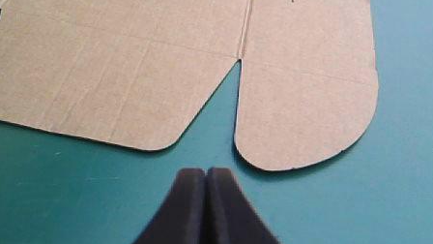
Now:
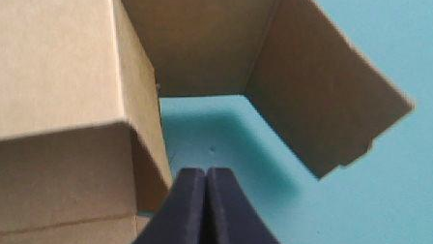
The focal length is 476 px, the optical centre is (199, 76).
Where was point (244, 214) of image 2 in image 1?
on the gripper
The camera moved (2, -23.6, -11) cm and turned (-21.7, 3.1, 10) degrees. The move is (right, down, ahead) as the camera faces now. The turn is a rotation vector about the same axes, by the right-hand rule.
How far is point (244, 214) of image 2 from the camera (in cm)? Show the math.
In image 1: it moves with the camera, so can't triangulate
Depth ≈ 9.4 cm
